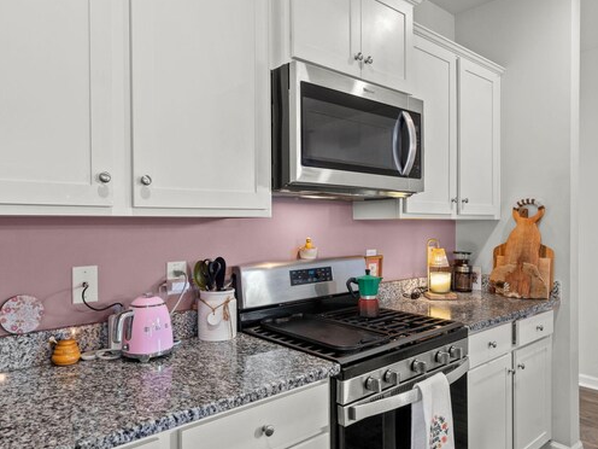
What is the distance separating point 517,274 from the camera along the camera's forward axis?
2542mm

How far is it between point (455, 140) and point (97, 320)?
6.23 feet

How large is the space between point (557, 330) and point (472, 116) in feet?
4.19

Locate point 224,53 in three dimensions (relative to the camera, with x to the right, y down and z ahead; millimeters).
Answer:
(-233, -537, 1433)

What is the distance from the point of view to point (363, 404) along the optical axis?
1.33 meters

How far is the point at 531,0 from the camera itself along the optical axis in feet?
8.55

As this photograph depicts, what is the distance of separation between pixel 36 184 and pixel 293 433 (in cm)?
91

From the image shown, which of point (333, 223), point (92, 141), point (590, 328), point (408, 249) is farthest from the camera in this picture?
point (590, 328)

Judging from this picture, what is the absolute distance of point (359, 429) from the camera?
4.43 feet

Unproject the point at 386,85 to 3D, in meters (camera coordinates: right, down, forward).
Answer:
(0.36, -0.58, 1.88)

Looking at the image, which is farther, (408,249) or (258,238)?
(408,249)

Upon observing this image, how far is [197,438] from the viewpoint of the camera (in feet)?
3.37

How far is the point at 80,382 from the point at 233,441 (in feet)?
1.43

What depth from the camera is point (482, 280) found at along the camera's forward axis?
2.76 metres

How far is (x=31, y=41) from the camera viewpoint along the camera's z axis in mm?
1090

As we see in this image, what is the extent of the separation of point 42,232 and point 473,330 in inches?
63.8

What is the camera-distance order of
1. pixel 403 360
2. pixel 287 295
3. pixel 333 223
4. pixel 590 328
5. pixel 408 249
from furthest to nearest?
pixel 590 328 > pixel 408 249 > pixel 333 223 > pixel 287 295 > pixel 403 360

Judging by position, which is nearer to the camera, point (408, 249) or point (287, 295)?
point (287, 295)

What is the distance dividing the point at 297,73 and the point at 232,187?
46 cm

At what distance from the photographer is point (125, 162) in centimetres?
124

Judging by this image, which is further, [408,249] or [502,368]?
[408,249]

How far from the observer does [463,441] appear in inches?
70.8

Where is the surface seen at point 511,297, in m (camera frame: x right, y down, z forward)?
(1.18, 0.41, 2.48)
